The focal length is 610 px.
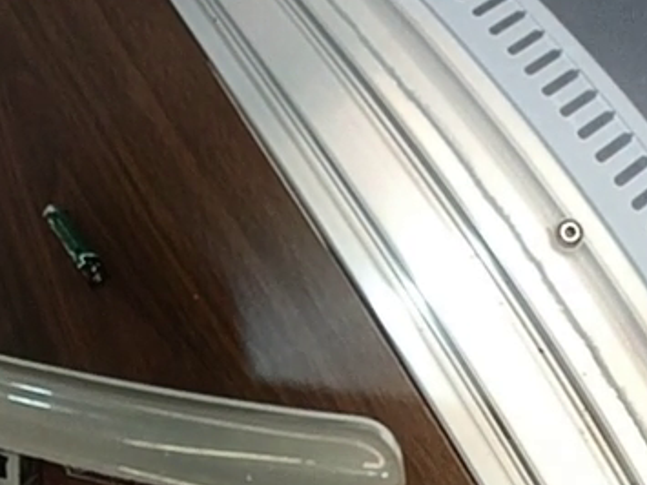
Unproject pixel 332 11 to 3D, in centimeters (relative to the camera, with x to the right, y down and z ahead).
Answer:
(0.5, -9.8, 24.9)

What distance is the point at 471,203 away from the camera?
0.725ft

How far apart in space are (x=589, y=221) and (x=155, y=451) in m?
0.171

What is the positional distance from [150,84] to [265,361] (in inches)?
5.25

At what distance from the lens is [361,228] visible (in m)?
0.228

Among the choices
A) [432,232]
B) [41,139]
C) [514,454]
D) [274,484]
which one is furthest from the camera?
[41,139]

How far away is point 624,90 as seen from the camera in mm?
216

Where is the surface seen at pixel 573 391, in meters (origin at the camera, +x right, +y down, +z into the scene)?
(0.088, 0.052, 0.200)

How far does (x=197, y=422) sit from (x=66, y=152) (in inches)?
7.92

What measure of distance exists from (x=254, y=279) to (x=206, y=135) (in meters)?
0.065

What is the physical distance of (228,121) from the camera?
0.817ft

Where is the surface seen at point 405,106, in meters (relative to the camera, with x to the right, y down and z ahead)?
(0.032, -0.052, 0.234)

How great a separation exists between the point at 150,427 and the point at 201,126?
0.561ft

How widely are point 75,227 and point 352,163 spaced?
122 millimetres

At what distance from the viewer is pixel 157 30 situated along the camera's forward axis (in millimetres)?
268

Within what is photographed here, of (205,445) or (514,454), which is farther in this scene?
(514,454)

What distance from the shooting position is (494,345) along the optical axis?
0.209 metres

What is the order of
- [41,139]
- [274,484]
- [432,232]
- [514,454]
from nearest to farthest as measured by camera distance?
[274,484]
[514,454]
[432,232]
[41,139]

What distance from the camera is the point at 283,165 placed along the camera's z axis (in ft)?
0.786

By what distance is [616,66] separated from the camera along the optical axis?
21.8 cm

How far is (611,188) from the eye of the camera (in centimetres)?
21.0
